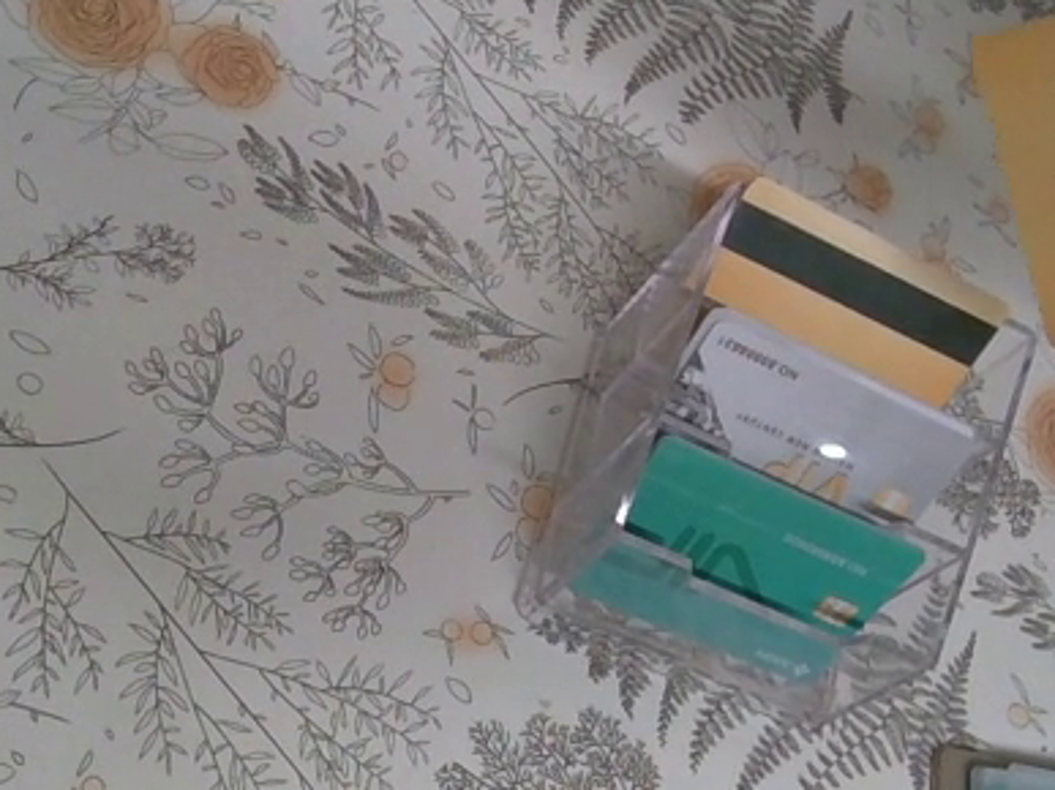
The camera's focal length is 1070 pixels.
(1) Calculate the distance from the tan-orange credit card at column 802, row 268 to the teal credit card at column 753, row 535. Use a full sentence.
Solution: The teal credit card at column 753, row 535 lies at a distance from the tan-orange credit card at column 802, row 268 of about 73 millimetres.
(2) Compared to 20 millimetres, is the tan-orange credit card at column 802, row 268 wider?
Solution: Yes.
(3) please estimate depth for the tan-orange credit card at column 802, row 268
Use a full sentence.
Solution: The estimated depth of the tan-orange credit card at column 802, row 268 from the camera is 285 millimetres.
